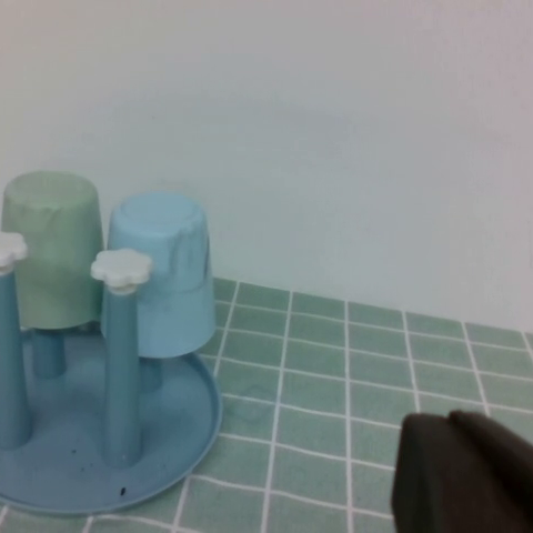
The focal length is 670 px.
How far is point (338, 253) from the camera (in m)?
0.473
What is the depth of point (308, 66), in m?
0.417
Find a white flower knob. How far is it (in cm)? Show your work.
Position in the image: (124, 269)
Endpoints: (96, 260), (146, 280)
Apparent span = √((146 - 96)² + (280 - 260)²) = 54 px
True span ≈ 2.5 cm
Depth = focal length × true span / apparent span = 670 × 2.5 / 54 = 31.0 cm
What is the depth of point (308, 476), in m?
0.348
